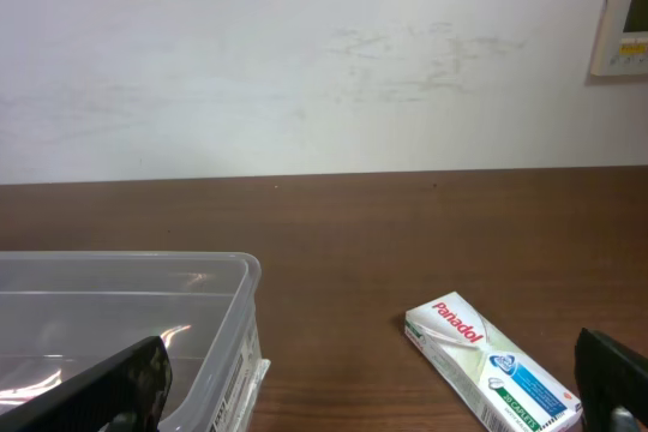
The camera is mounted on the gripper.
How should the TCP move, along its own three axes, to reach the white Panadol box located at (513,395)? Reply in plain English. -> Looks like 0.096 m right, 0.129 m down and 0.100 m forward.
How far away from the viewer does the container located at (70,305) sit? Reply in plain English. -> That's 0.293 m.
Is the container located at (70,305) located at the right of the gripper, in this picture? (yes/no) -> no
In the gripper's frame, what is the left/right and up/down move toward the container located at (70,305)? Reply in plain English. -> The in-plane displacement from the gripper axis to the container located at (70,305) amounts to 0.218 m left and 0.113 m down.
